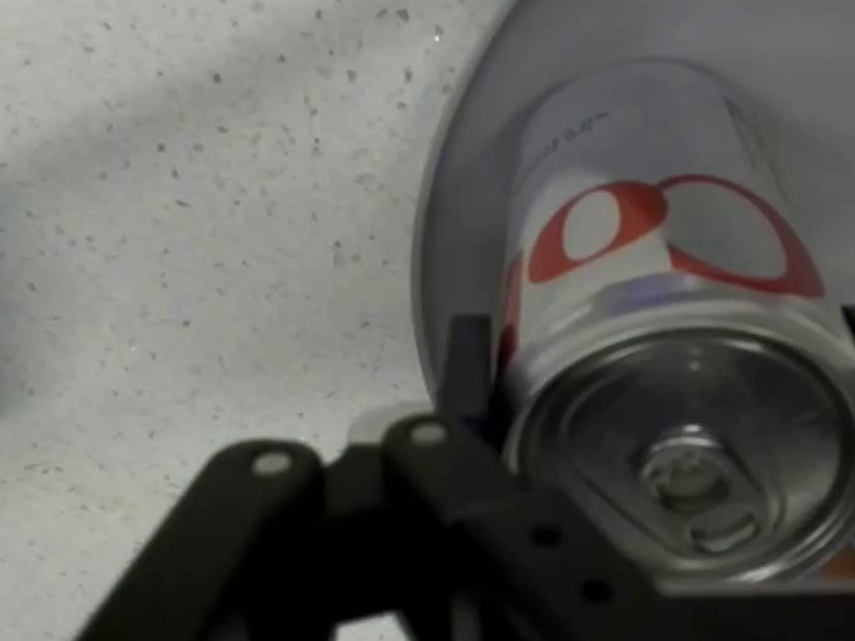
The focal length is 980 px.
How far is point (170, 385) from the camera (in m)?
0.293
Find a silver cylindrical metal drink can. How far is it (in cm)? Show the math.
Position in the image: (683, 373)
Edges: (502, 334), (840, 311)
Apparent span = sqrt((840 - 502)**2 + (334 - 311)**2) = 339 px
Real span ~ 5.1 cm
Distance from the camera = focal length * real span / apparent span = 980 * 5.1 / 339 = 14.7 cm
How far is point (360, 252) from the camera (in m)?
0.260
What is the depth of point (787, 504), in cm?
14.4
